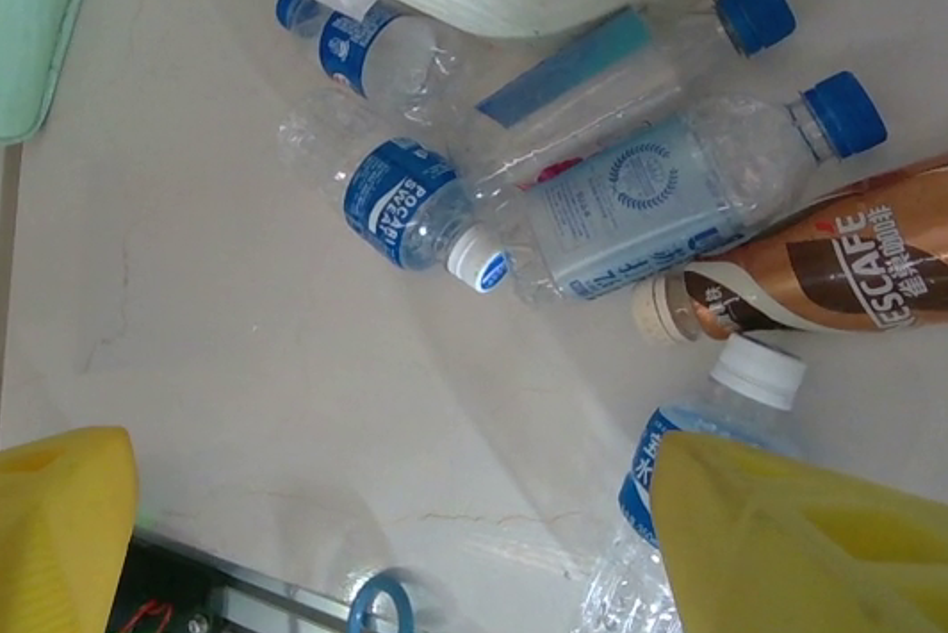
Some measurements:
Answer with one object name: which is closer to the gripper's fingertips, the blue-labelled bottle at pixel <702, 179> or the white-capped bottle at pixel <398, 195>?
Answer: the blue-labelled bottle
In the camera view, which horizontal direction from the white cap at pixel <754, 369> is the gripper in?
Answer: left
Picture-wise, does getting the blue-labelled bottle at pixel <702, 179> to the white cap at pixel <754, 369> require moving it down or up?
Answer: down
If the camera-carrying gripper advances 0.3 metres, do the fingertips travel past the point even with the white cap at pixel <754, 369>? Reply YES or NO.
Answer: YES
